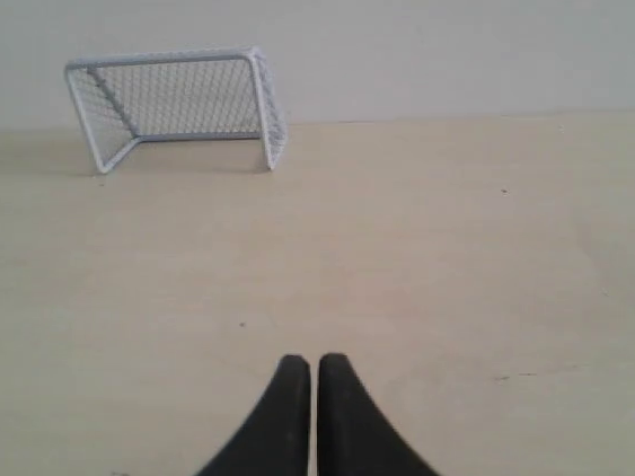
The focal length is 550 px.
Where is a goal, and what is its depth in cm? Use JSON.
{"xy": [173, 105], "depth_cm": 67.1}
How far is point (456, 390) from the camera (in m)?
0.33
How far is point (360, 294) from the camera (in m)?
0.41
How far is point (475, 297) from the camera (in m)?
0.40
